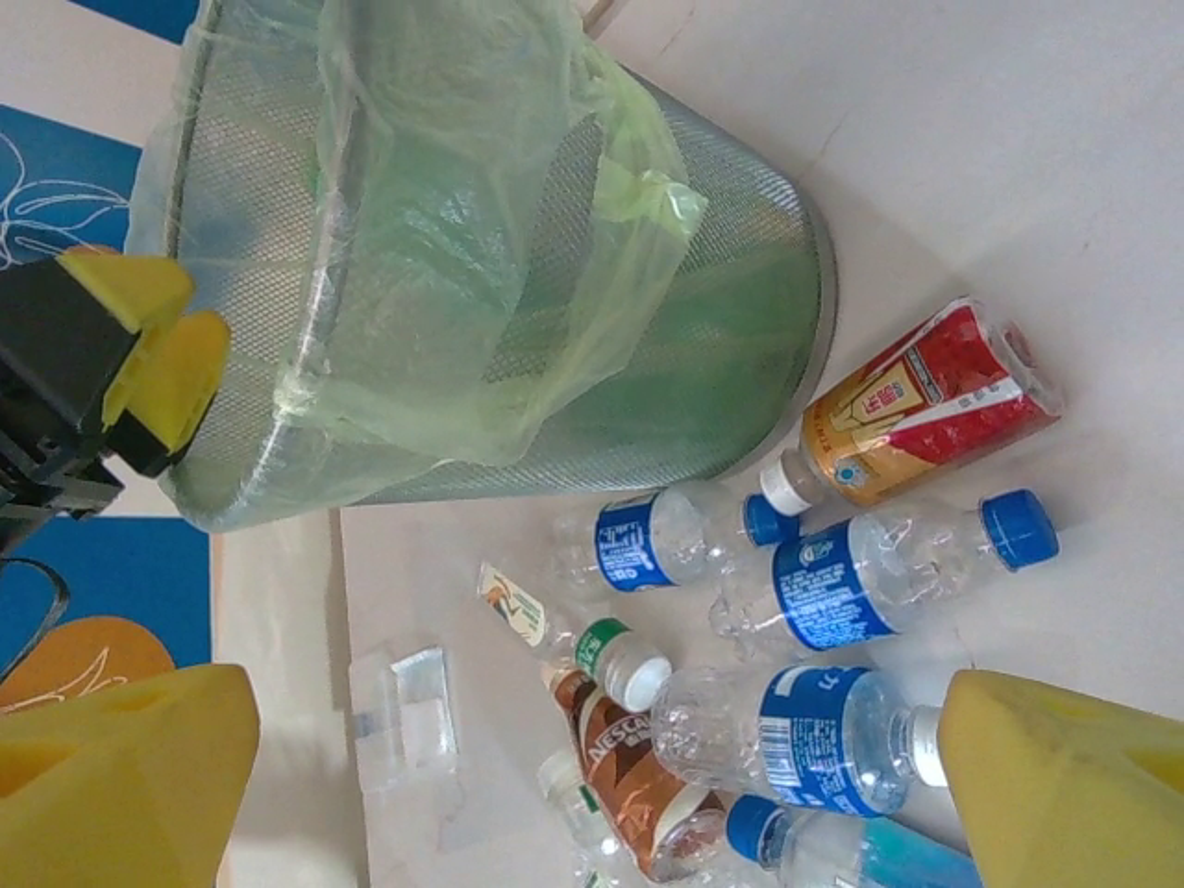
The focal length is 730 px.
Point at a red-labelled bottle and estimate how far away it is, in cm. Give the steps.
Position in the image: (918, 407)
Edges: (865, 364), (930, 474)
Span in pixels = sqrt((930 - 865)^2 + (474 - 364)^2) = 128 px
Real span ≈ 5.5 cm
Depth = focal length * real span / span in pixels = 730 * 5.5 / 128 = 31.4 cm
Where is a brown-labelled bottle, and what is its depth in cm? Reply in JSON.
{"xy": [620, 768], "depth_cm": 41.1}
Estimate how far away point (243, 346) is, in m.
0.40
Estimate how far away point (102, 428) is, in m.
0.25
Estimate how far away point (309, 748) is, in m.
0.81
